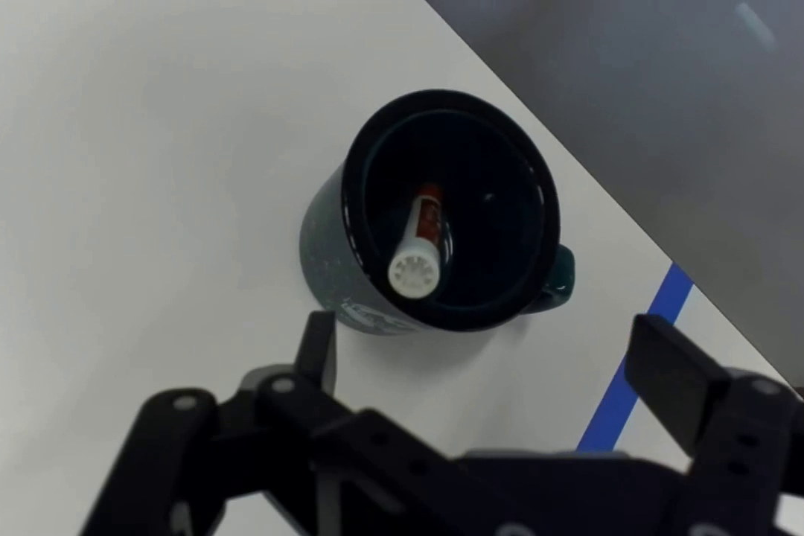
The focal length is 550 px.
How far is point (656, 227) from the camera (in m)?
1.17
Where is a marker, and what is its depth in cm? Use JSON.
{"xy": [415, 265], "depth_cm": 19.7}
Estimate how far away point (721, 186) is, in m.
1.01
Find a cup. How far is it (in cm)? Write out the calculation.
Position in the image: (438, 138)
Edge pixels: (299, 251), (553, 183)
Apparent size = √((553 − 299)² + (251 − 183)²) = 263 px
Physical size ≈ 12.5 cm
Depth = focal length × physical size / apparent size = 550 × 12.5 / 263 = 26.1 cm
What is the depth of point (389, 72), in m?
0.33
